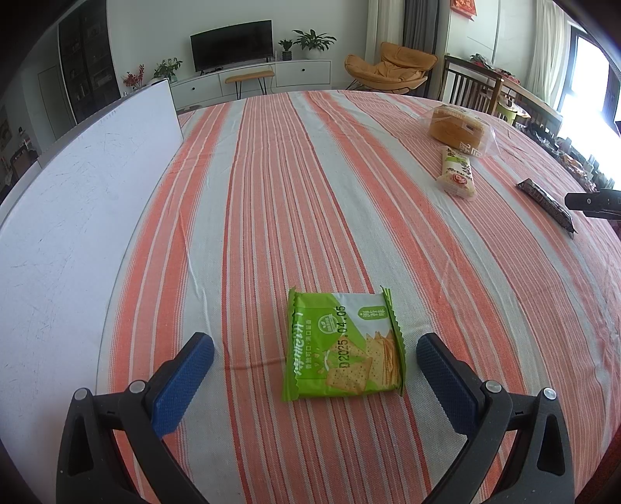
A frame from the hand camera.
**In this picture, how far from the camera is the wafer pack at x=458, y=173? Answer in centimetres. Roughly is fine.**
18

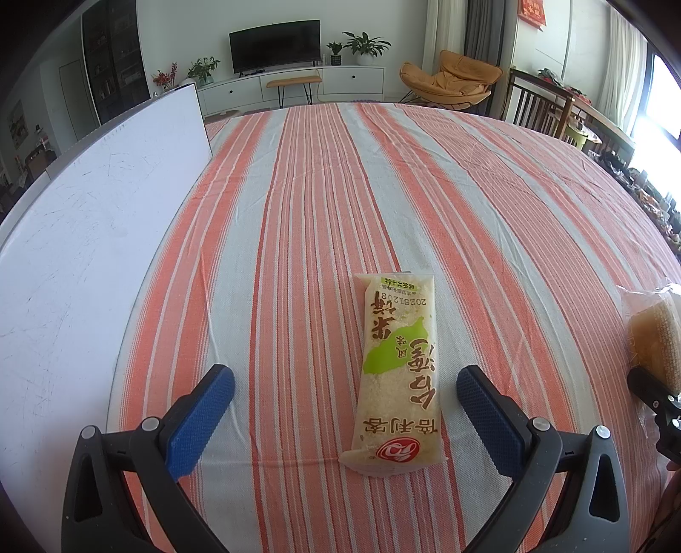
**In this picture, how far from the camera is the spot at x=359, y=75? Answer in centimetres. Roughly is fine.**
184

